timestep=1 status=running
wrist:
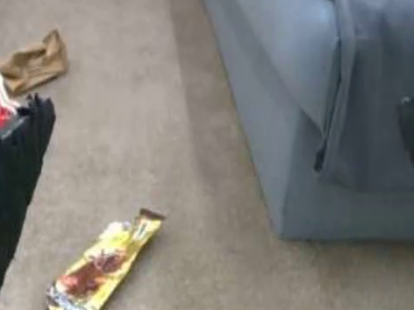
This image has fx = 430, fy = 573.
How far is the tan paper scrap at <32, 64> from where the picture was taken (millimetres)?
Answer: 936
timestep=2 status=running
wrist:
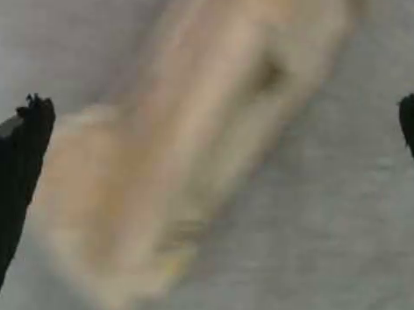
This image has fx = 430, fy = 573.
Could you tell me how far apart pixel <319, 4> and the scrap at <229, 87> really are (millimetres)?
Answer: 38
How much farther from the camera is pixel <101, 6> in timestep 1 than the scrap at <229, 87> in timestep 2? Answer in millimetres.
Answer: 1204
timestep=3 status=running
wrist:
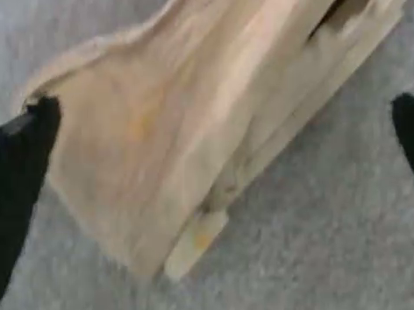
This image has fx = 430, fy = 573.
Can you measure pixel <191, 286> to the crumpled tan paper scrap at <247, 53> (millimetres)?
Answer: 91
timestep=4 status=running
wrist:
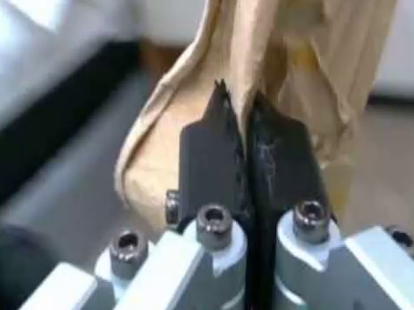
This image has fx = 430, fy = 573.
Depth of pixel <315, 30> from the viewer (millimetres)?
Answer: 143
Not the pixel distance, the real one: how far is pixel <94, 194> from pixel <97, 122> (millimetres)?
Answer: 137
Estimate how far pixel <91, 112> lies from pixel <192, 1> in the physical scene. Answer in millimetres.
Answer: 312
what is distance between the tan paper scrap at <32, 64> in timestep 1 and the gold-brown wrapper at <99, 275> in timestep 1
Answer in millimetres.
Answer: 502
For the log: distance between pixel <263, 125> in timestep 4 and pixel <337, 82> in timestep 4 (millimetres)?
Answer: 42
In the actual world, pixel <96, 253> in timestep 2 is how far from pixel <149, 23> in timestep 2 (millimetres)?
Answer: 86
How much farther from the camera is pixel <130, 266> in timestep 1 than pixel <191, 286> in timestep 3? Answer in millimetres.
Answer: 429
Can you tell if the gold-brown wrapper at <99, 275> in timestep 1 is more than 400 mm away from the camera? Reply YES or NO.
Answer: YES
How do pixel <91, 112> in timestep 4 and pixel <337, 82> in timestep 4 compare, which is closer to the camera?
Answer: pixel <337, 82> in timestep 4
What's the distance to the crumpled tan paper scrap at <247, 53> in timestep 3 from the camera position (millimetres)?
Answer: 113
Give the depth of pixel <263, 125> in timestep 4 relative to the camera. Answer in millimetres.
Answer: 123
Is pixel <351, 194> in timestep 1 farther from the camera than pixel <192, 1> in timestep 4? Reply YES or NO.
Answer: NO
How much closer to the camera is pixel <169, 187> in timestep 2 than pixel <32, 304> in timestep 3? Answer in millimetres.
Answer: 26
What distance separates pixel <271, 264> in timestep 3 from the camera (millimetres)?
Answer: 176
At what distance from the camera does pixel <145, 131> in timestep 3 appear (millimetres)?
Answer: 150
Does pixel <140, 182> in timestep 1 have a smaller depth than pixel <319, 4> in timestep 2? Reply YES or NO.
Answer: NO
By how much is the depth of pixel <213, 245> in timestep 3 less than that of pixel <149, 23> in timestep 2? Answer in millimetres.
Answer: 27
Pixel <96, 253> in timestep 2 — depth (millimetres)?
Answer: 171
